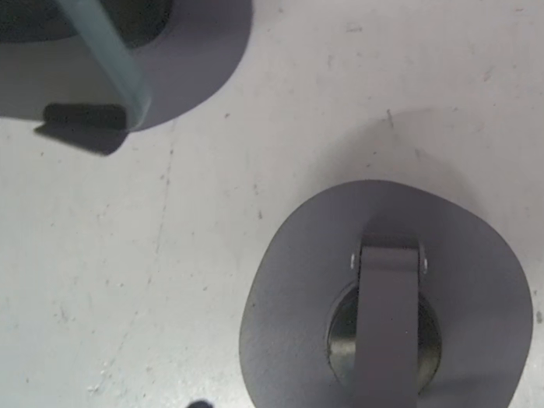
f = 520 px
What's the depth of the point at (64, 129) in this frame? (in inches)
Roughly 5.6 in.
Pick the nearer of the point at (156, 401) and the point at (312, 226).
The point at (312, 226) is closer.
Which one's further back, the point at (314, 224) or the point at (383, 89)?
The point at (383, 89).
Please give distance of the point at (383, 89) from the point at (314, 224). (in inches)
Close to 2.1 in.
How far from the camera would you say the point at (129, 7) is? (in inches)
I'd estimate 7.1 in.
